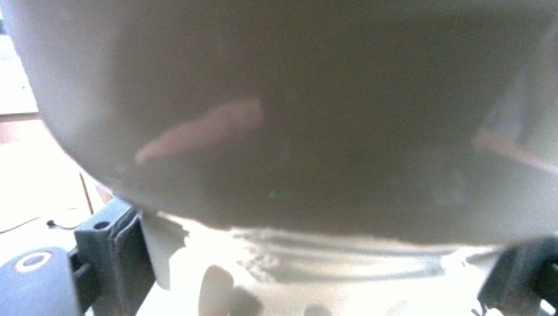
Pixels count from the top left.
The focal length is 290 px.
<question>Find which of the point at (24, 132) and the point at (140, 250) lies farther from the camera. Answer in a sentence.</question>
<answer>Out of the point at (24, 132) and the point at (140, 250), the one further from the camera is the point at (24, 132).</answer>
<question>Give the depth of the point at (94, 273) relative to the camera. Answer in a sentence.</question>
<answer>Relative to the camera, the point at (94, 273) sits at a depth of 0.07 m.</answer>
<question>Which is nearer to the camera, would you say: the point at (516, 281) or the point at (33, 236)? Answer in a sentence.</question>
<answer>Of the point at (516, 281) and the point at (33, 236), the shallower in depth is the point at (516, 281).</answer>
